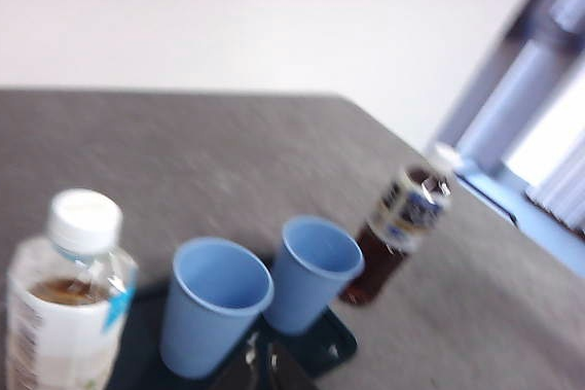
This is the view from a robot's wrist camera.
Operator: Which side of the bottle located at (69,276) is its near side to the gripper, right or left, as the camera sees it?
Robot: right
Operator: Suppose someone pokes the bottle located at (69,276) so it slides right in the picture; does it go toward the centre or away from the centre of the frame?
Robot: toward the centre
